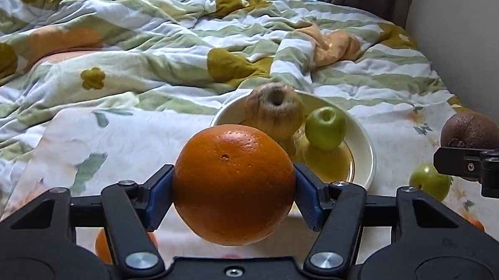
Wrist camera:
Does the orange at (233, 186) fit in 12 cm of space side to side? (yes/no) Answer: yes
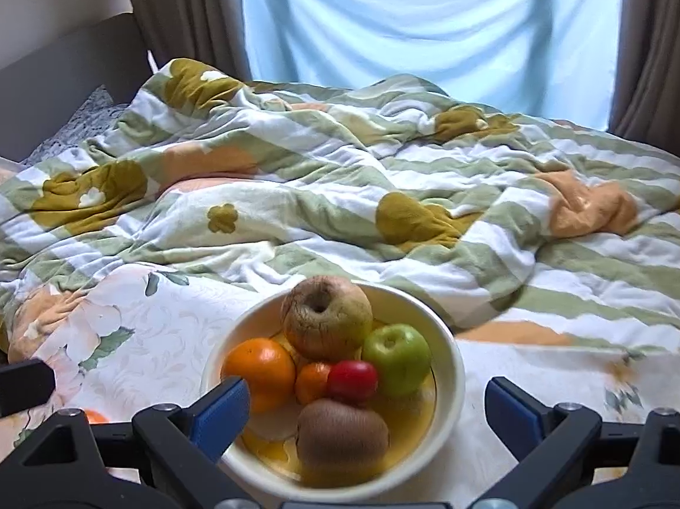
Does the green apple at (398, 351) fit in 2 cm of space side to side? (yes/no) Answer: no
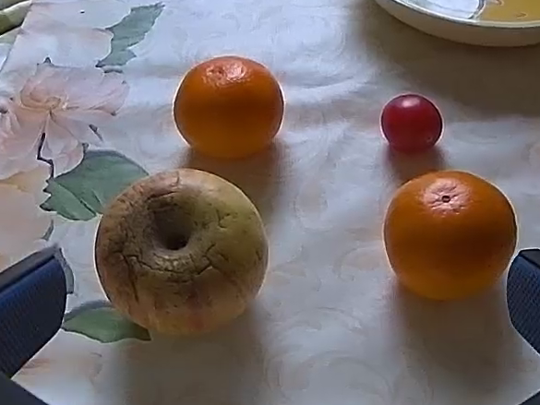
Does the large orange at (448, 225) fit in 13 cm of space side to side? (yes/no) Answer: yes
